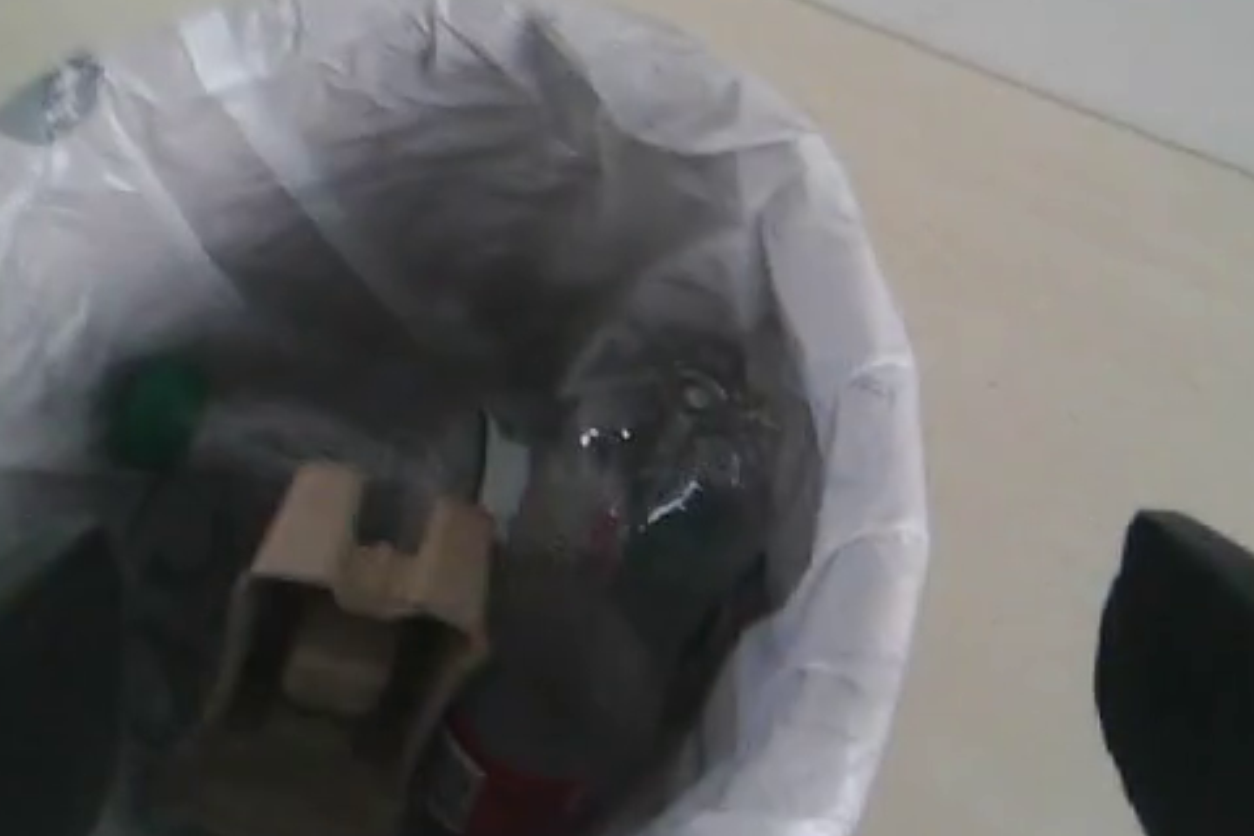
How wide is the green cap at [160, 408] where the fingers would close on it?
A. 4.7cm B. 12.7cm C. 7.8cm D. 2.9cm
D. 2.9cm
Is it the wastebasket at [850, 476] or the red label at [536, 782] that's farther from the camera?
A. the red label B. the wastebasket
A. the red label
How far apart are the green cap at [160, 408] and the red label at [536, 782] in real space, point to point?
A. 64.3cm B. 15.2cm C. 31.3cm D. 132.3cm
B. 15.2cm
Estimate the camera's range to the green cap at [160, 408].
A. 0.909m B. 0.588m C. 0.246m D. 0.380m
D. 0.380m
